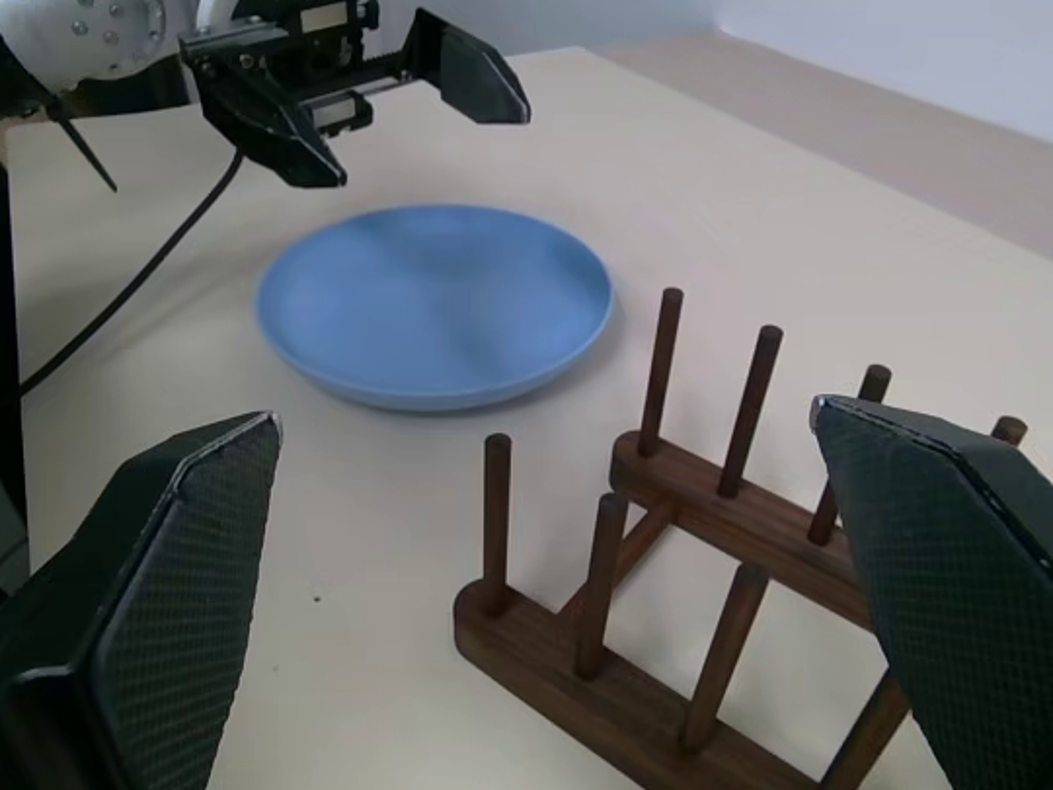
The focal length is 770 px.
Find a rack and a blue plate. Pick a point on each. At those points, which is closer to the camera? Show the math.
Rack: pixel (706, 595), depth ≈ 28.0 cm
Blue plate: pixel (431, 305), depth ≈ 42.7 cm
Comparison: 28.0 < 42.7
Answer: rack
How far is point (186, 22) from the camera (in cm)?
32.5
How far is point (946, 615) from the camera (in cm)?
7.4
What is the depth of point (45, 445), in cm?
34.3
